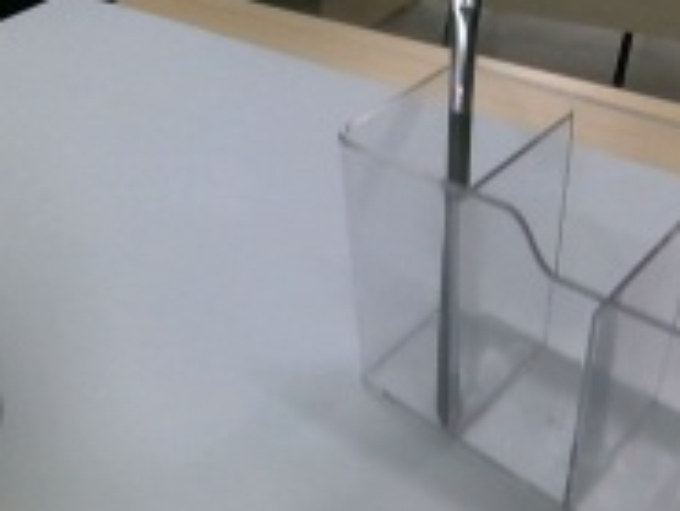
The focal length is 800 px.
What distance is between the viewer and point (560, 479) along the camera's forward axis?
0.782ft

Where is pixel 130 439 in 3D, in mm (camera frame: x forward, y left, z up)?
(276, 73, -64)

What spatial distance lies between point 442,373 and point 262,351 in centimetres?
8.3

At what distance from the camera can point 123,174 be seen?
1.358 ft

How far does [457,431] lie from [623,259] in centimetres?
7.5

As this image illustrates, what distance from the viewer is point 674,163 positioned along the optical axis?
224 mm

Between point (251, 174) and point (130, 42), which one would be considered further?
point (130, 42)

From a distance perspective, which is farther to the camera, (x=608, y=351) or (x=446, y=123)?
(x=446, y=123)

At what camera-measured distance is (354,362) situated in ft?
0.980

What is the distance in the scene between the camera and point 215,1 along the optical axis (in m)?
0.668

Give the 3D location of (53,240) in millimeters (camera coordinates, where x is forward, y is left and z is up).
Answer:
(371, 136, 7)

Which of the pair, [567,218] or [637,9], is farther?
[637,9]

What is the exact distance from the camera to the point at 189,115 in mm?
459

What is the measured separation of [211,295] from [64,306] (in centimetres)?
6.3

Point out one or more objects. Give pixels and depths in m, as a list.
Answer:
- organizer (626, 395): 0.200 m
- brush (461, 156): 0.256 m

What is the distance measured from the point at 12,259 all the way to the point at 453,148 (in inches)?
8.63

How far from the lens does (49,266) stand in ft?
1.169

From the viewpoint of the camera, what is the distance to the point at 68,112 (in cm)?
47.5
